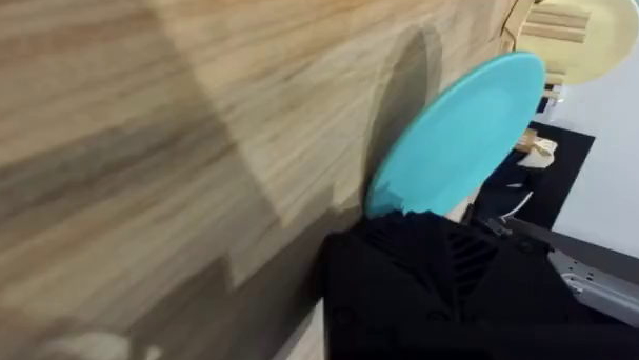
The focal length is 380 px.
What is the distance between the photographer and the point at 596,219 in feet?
7.587

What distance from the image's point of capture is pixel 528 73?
0.182m

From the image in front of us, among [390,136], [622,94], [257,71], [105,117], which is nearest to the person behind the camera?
[105,117]

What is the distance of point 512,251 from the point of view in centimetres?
15.6

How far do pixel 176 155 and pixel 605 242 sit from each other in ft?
9.555

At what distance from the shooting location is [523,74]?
18.0 centimetres

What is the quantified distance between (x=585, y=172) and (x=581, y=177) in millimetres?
38

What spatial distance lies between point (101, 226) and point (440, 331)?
0.089 metres

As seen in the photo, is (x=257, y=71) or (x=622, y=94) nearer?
(x=257, y=71)

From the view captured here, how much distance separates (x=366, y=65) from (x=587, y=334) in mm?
104

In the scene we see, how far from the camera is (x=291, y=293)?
14.1cm

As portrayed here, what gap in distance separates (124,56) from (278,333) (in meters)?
0.115

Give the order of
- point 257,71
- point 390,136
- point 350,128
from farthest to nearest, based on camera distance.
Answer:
point 390,136, point 350,128, point 257,71

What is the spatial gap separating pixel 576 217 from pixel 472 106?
2648mm

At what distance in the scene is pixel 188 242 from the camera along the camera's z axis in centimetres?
8.2

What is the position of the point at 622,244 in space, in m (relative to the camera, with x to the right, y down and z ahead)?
(1.815, 0.388, 2.321)

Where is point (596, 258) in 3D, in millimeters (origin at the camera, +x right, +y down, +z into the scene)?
(1665, 472, 2327)

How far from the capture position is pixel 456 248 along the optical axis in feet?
0.539

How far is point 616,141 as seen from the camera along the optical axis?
6.996 feet

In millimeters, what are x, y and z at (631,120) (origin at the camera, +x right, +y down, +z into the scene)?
(1658, -316, 2076)

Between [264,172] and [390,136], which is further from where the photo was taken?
[390,136]

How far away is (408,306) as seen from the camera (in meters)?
0.130

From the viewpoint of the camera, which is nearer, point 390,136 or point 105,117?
point 105,117
